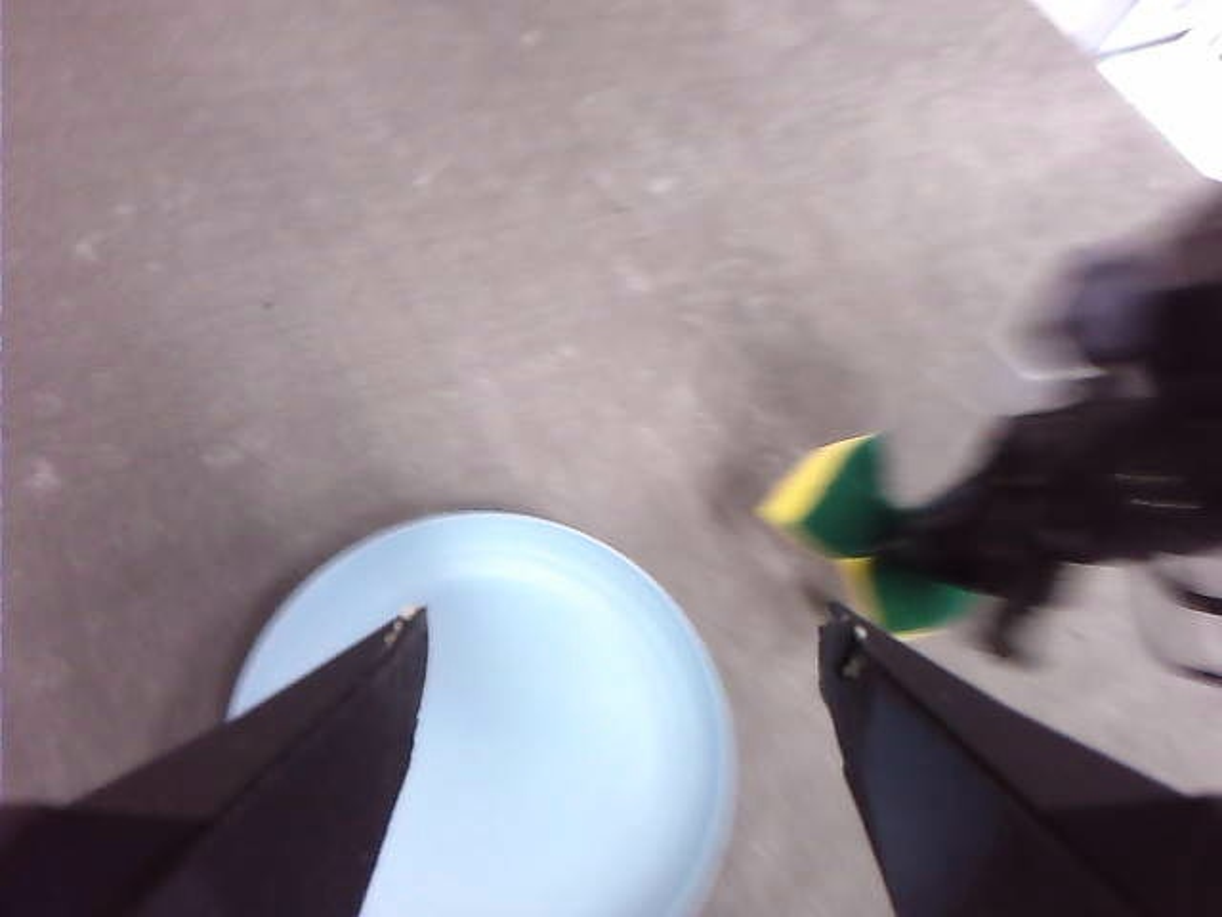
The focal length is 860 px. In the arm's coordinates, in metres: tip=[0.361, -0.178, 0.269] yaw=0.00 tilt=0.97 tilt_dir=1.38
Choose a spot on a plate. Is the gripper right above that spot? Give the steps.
Plate: at (535, 726)
Spot straight below the gripper: (457, 885)
Gap right in the picture ≈ 0.027 m
Gap up in the picture ≈ 0.062 m
Picture right, in the arm's axes = (cos(yaw), sin(yaw)) = (cos(0.00), sin(0.00)) = (1.000, 0.000)
Picture up, in the arm's axes = (-sin(yaw), cos(yaw)) = (0.000, 1.000)
Move = gap right × picture right + gap up × picture up = 0.027 × (1.000, 0.000) + 0.062 × (0.000, 1.000) = (0.027, 0.062) m
Goal = tip + move = (0.361, -0.178) + (0.027, 0.062) = (0.388, -0.116) m
Distance to move = √(0.027² + 0.062²) = 0.068 m
Lined up (within 0.02 m)? 0.068 ≥ 0.02, so no
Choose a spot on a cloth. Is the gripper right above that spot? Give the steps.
Cloth: at (856, 537)
Spot straight below the gripper: (457, 885)
Gap right in the picture ≈ 0.175 m
Gap up in the picture ≈ 0.153 m
Picture right, in the arm's axes = (cos(yaw), sin(yaw)) = (cos(0.00), sin(0.00)) = (1.000, 0.000)
Picture up, in the arm's axes = (-sin(yaw), cos(yaw)) = (0.000, 1.000)
Move = gap right × picture right + gap up × picture up = 0.175 × (1.000, 0.000) + 0.153 × (0.000, 1.000) = (0.175, 0.153) m
Goal = tip + move = (0.361, -0.178) + (0.175, 0.153) = (0.536, -0.025) m
Distance to move = √(0.175² + 0.153²) = 0.232 m
Lined up (within 0.02 m)? 0.232 ≥ 0.02, so no
